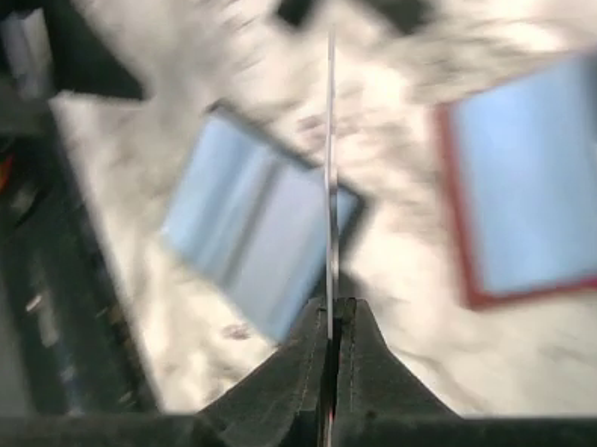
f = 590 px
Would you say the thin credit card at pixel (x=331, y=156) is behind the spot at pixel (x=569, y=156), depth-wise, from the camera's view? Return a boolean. true
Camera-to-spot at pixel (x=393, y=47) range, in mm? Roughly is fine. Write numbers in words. three hundred twenty-six millimetres
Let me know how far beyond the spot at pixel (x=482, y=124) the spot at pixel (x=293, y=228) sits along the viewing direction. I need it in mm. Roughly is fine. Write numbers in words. seventy-one millimetres
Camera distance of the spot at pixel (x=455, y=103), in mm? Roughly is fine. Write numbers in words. two hundred ninety millimetres
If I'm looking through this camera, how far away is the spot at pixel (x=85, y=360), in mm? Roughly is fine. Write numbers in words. four hundred ninety-one millimetres
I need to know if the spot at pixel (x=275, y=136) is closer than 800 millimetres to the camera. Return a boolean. true
